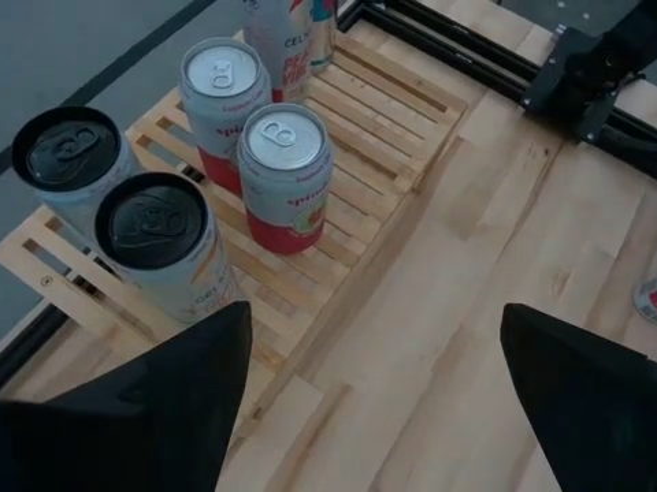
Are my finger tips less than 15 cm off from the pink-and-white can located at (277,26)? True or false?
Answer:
False.
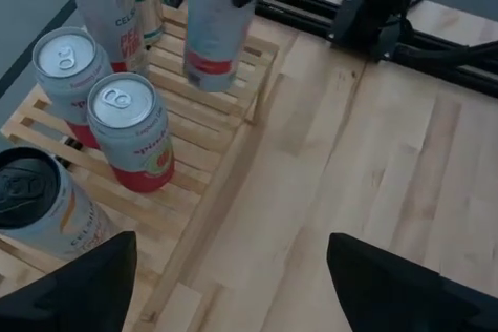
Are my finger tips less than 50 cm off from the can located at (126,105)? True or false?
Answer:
True.
